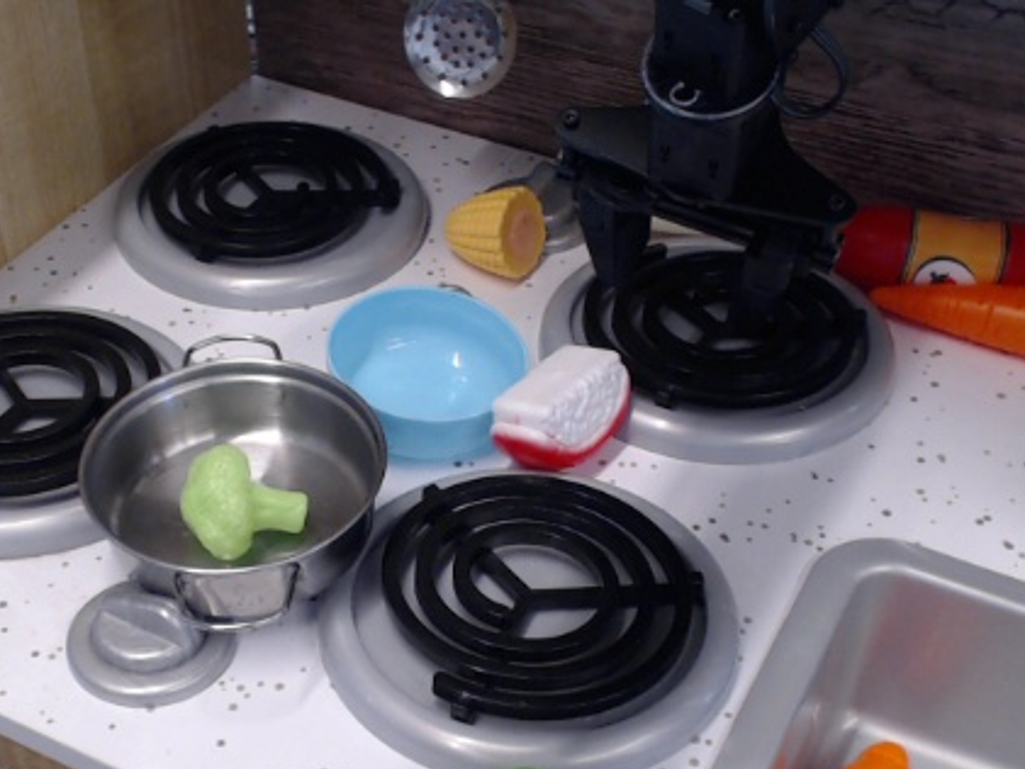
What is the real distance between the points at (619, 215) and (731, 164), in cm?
6.2
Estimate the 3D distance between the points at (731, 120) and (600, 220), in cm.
8.2
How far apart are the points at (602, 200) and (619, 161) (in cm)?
1.9
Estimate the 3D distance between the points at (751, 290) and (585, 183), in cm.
6.8
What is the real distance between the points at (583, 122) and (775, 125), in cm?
6.3
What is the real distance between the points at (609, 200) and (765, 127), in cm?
5.6
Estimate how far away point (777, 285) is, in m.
0.500
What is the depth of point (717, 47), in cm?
41.8
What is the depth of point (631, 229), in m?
0.545
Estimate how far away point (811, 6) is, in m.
0.419
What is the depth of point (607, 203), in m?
0.504
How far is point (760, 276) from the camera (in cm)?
50.0
